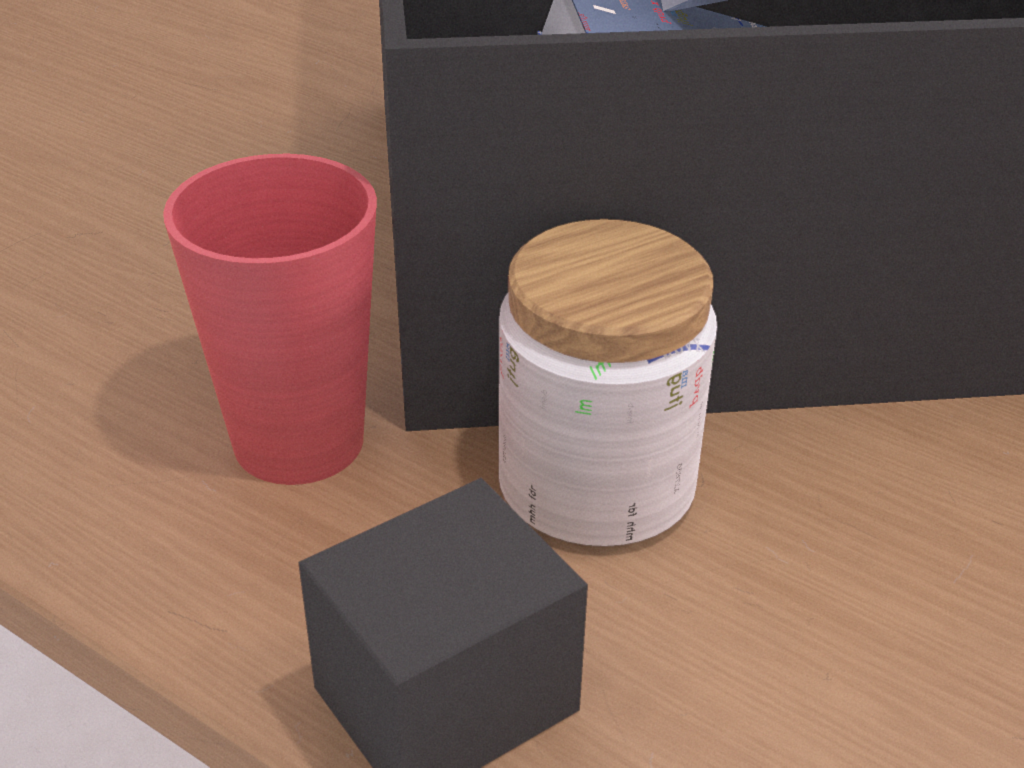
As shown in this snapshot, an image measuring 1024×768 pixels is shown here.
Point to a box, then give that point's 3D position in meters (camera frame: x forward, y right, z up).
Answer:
[445,633], at (0.392, -0.019, -0.073)

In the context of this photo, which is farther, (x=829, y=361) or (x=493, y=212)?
(x=829, y=361)

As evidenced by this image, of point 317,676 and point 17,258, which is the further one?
point 17,258

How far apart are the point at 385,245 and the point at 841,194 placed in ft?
0.816

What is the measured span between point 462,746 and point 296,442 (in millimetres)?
151

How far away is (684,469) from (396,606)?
140 millimetres

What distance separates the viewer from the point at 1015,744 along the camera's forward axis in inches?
17.26

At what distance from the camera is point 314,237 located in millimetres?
527

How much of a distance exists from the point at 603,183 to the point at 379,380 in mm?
148

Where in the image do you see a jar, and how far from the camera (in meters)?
[604,380], 0.452 meters

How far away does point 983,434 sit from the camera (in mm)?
561

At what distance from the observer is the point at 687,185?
49.8 centimetres

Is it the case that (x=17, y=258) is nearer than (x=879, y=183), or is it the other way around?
(x=879, y=183)

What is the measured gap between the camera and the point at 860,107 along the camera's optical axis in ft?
1.593

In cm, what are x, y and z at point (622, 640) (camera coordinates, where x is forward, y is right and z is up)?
(47.1, 3.9, -9.0)

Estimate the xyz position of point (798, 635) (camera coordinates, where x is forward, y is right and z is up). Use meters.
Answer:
(0.474, 0.101, -0.089)

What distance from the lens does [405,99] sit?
465 millimetres

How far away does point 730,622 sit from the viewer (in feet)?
1.570

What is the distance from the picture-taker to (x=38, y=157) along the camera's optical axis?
0.737 meters
